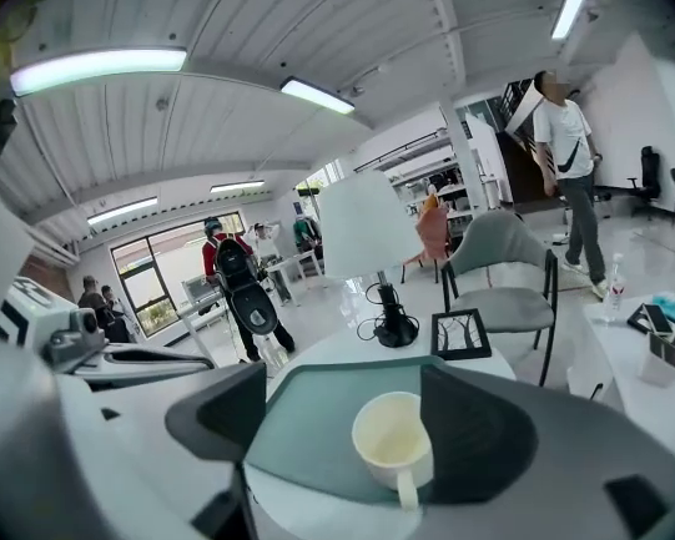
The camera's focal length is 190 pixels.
Let me check the distance from the spot at pixel (283, 100) to the cup seen at (392, 440). Report lengths in meters. Number only.
3.15
